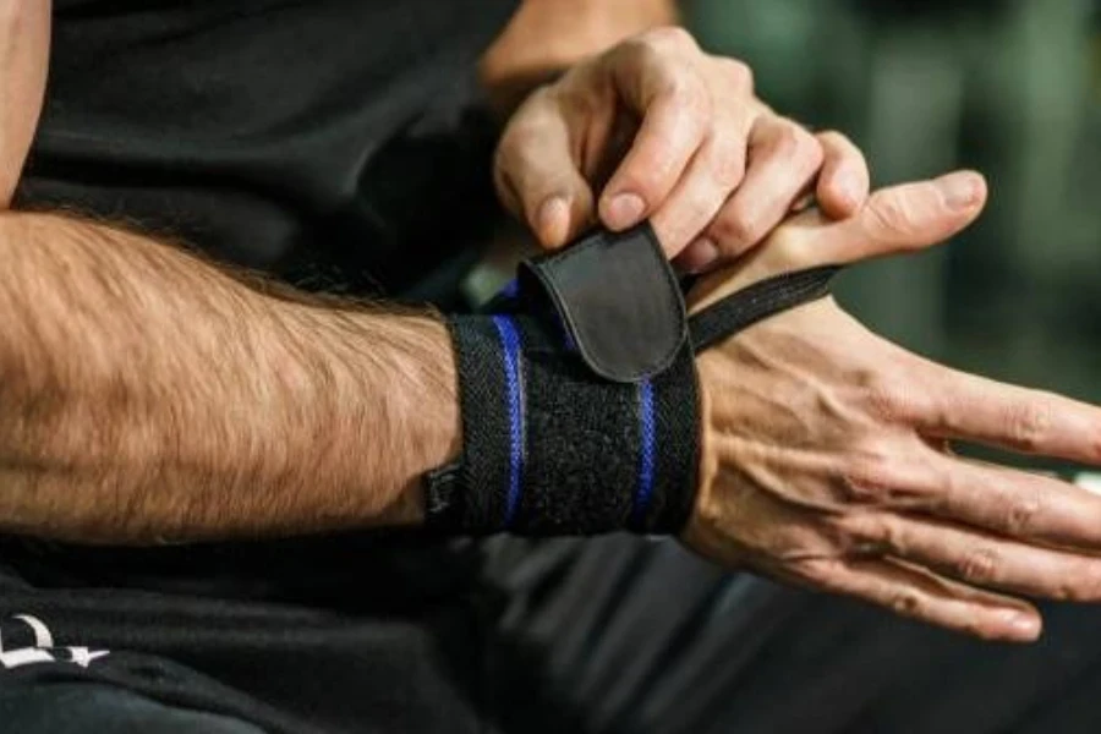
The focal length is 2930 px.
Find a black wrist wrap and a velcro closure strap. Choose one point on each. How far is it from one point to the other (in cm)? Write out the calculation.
Black wrist wrap: at (587, 394), depth ≈ 90.3 cm
Velcro closure strap: at (614, 302), depth ≈ 91.1 cm
Offset in the image plane ≈ 3.0 cm
Depth offset = 91.1 - 90.3 = 0.8 cm
Distance = √(offset in the image plane² + depth offset²) = √(3.0² + 0.8²) = 3.1 cm
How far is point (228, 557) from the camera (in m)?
0.933
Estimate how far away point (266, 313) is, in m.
0.883
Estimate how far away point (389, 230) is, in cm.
106.3
